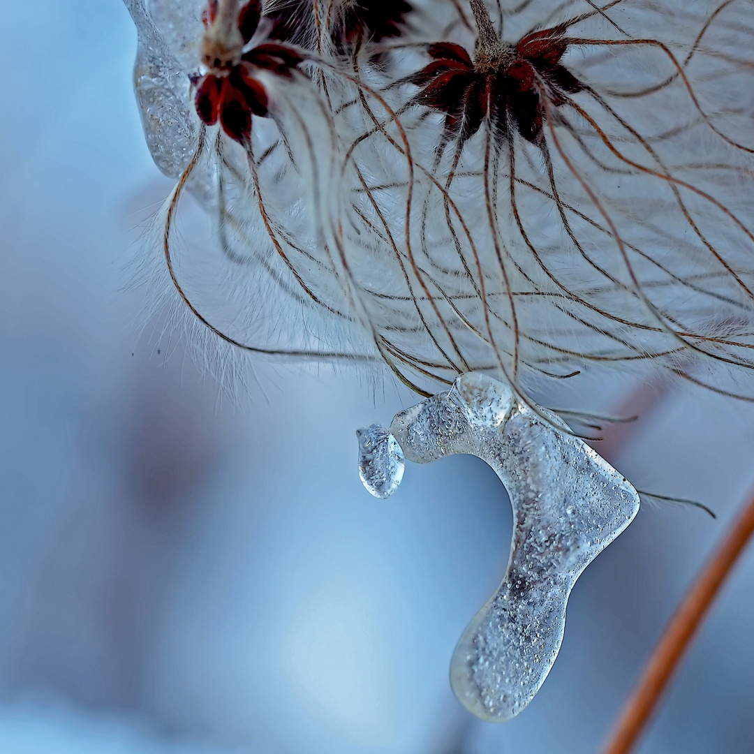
How wide must the gripper open to fit around the curved ice sculpture at (542, 529)?
(1) 0.027 meters (2) 0.017 meters
(2) 0.017 meters

